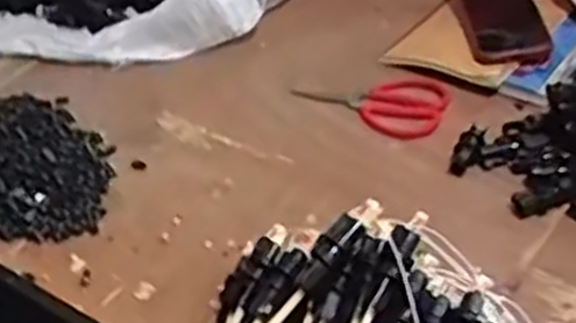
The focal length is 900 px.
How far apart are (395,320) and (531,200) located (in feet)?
0.724

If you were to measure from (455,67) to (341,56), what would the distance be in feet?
0.419

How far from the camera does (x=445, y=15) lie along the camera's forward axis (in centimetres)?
98.5

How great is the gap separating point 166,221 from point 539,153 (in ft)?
1.130

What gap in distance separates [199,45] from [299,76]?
13.6 centimetres

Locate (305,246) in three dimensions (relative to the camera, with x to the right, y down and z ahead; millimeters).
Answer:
(14, 66, 696)

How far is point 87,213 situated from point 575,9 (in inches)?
22.04

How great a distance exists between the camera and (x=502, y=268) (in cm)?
74.2

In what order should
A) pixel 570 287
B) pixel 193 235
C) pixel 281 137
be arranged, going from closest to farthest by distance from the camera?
1. pixel 570 287
2. pixel 193 235
3. pixel 281 137

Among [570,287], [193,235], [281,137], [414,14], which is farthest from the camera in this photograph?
[414,14]

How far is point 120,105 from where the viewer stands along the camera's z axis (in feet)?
3.180

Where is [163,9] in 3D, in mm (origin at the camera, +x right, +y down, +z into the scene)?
(-139, -169, 1008)

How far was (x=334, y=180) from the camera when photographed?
853 mm

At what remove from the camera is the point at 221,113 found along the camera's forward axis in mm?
938

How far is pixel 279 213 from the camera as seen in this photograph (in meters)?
0.841

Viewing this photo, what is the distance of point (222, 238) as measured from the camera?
0.798 m

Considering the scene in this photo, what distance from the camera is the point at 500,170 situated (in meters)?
0.828

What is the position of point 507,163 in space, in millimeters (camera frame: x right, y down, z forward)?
(202, 2, 829)

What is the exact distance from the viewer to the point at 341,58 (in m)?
0.980

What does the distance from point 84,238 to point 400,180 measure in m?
0.296

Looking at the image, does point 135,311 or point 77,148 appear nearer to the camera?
point 135,311

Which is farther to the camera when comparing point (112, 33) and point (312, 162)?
point (112, 33)

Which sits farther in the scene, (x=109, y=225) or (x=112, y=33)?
(x=112, y=33)
